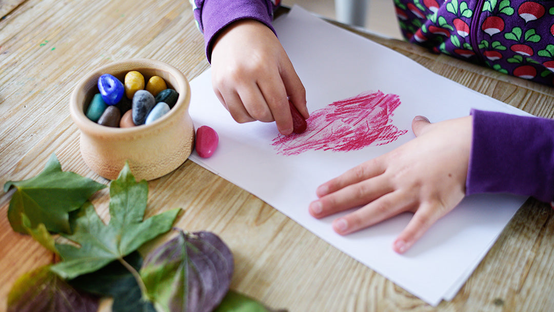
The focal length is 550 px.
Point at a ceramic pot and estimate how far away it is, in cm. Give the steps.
Pixel: (138, 139)
Endpoints: (74, 120), (193, 133)
Size in the image = √((193 - 74)² + (133 - 120)²) = 120 px
True size ≈ 9.0 cm
Distance from the camera = focal length · true size / size in the image = 550 · 9.0 / 120 = 41.2 cm
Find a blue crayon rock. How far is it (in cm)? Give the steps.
Pixel: (142, 105)
Endpoints: (137, 125), (145, 90)
Size in the image = √((145 - 137)² + (125 - 90)²) = 36 px
True size ≈ 2.7 cm
Distance from the camera = focal length · true size / size in the image = 550 · 2.7 / 36 = 41.2 cm
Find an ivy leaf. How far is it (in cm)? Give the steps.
Pixel: (116, 230)
Endpoints: (57, 273), (146, 198)
Size in the image = √((146 - 57)² + (273 - 198)²) = 116 px
True size ≈ 8.1 cm
Distance from the camera = focal length · true size / size in the image = 550 · 8.1 / 116 = 38.4 cm
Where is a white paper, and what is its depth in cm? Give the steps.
Pixel: (306, 170)
Endpoints: (209, 70), (483, 256)
Size in the image = √((483 - 209)² + (256 - 70)²) = 331 px
True size ≈ 26.5 cm
Distance from the camera = focal length · true size / size in the image = 550 · 26.5 / 331 = 44.0 cm
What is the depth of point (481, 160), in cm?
39.8
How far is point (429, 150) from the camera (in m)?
0.410
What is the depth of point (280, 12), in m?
0.583
